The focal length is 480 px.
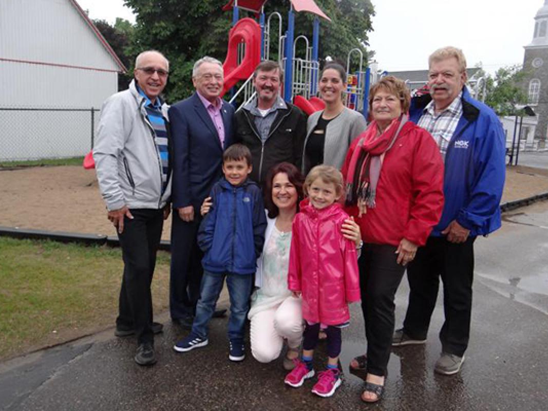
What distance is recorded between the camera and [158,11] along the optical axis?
17133 millimetres

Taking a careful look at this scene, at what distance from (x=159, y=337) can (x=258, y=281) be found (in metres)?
1.02

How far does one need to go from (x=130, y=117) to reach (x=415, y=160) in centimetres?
197

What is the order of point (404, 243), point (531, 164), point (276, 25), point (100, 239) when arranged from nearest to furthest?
point (404, 243) → point (100, 239) → point (276, 25) → point (531, 164)

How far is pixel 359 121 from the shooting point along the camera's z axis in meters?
3.83

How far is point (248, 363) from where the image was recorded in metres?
3.57

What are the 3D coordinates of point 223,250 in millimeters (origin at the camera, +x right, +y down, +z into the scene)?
(-368, 332, 3543)

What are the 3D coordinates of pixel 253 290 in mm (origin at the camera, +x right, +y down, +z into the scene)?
(-166, 685, 3903)

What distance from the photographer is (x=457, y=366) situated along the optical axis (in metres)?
3.54

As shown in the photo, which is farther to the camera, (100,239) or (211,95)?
(100,239)

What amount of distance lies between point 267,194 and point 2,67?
1854cm

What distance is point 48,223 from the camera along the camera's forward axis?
7.62 m

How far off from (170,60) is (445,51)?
15.7m

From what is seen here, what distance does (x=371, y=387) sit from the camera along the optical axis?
3154 millimetres

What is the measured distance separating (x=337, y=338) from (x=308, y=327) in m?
0.22

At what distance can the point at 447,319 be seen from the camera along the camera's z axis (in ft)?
12.2

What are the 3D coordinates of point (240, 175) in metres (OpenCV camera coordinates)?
(-0.25, -0.22, 3.57)

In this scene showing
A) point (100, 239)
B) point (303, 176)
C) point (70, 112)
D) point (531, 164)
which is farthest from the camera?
point (531, 164)

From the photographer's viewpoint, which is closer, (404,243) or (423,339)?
(404,243)

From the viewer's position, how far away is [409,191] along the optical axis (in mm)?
3093

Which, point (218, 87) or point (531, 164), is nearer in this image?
point (218, 87)

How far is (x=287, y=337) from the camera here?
3423mm

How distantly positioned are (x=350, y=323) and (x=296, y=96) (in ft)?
19.8
